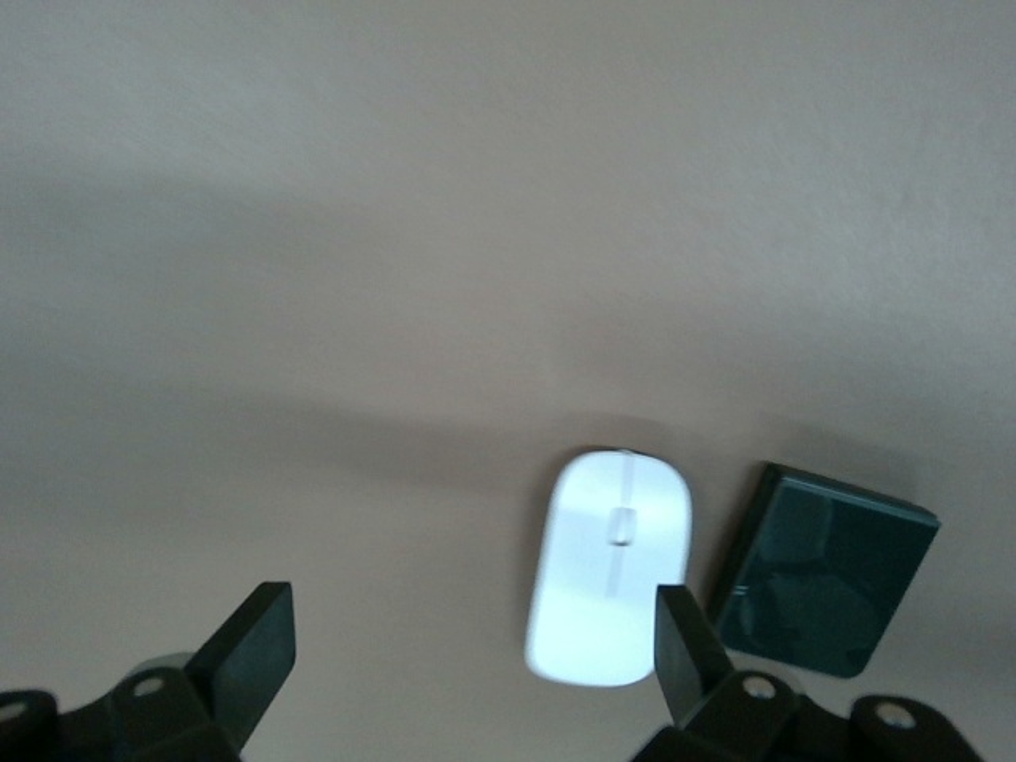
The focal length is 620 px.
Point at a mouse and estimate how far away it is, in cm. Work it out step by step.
Position in the image: (619, 515)
Opposite edges: (541, 556), (681, 582)
Apparent span = sqrt((681 - 541)**2 + (582 - 556)**2) = 142 px
True span ~ 6.0 cm
Depth = focal length * true span / apparent span = 620 * 6.0 / 142 = 26.2 cm
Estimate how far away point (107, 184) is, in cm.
22.7
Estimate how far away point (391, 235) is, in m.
0.232
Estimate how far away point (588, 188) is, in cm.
22.8
